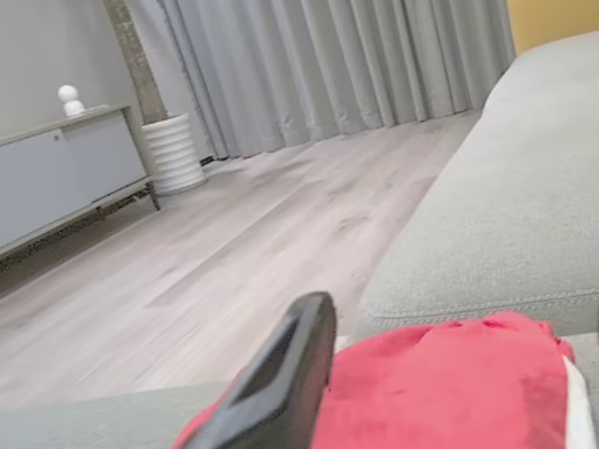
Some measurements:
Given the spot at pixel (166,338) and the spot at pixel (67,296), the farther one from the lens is the spot at pixel (67,296).
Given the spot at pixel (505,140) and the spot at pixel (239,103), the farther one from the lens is the spot at pixel (239,103).
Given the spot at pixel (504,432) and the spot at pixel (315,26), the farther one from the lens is the spot at pixel (315,26).
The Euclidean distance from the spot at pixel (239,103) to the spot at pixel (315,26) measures 0.7 meters.
